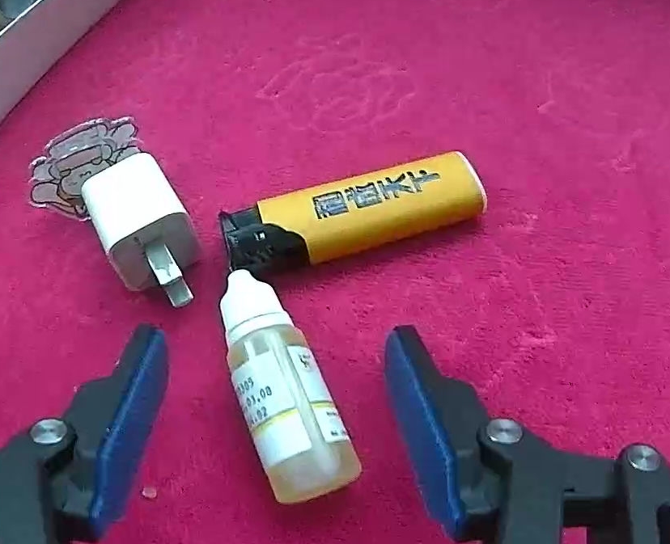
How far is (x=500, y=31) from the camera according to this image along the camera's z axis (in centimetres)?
21.0

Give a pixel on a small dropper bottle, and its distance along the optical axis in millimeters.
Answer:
[289, 402], 106 millimeters

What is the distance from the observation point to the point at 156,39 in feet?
0.72

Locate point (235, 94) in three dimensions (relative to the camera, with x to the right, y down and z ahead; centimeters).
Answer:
(-4.0, -7.2, 19.1)

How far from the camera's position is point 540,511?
65mm

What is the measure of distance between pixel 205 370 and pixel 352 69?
13.7cm

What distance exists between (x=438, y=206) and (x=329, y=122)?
0.06 m

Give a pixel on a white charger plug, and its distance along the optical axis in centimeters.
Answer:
(142, 220), 12.6 centimeters

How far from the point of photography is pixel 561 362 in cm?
12.8

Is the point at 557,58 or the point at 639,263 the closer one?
the point at 639,263

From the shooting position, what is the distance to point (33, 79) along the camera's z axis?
200mm

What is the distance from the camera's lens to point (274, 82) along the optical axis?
194 mm

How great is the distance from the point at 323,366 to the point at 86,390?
0.06m

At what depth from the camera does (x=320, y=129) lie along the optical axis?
0.584 feet

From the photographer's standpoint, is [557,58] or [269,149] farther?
[557,58]

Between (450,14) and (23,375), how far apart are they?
0.24 meters

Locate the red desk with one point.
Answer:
(604, 345)

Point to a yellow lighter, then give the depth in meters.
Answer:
[362,208], 0.142 meters

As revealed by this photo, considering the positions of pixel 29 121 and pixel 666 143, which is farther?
pixel 29 121

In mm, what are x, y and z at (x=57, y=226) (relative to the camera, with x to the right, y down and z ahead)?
(-99, -14, 158)

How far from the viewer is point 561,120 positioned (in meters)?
0.18
